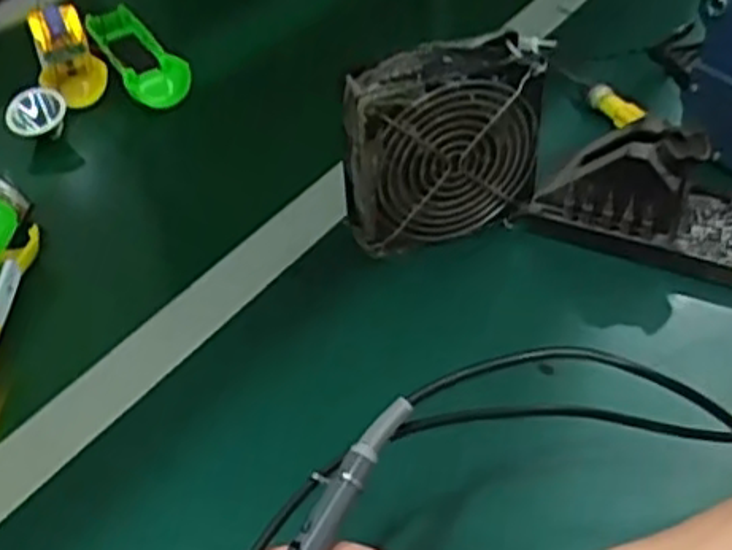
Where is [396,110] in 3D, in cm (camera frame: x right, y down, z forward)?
(1.7, -9.3, 51.6)

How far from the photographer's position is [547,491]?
18.17 inches

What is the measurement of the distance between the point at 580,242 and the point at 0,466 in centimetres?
36.3

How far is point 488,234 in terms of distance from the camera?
597 millimetres

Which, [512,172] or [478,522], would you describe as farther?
[512,172]

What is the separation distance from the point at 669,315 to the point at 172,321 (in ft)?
0.962

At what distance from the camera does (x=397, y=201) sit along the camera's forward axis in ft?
1.846

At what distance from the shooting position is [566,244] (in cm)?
58.7

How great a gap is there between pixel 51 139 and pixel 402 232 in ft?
1.058

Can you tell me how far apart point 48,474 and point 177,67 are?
1.255ft

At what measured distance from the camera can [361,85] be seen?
53.3 cm

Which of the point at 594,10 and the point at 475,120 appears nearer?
the point at 475,120

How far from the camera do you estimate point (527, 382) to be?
1.320 feet

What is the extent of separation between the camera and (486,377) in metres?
0.400

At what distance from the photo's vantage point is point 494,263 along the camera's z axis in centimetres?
59.0

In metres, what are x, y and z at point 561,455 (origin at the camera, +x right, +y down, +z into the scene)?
(0.102, 0.094, 0.471)

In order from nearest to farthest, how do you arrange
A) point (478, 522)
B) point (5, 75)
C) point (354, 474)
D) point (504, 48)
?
point (354, 474) < point (478, 522) < point (504, 48) < point (5, 75)

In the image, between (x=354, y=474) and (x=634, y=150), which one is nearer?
(x=354, y=474)

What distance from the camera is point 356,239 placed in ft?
1.991

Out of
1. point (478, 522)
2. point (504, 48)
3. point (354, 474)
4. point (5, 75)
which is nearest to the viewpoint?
point (354, 474)

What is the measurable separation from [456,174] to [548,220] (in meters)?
0.072

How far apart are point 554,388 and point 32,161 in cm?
50.9

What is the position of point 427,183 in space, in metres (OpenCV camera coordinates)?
(0.038, -0.056, 0.560)
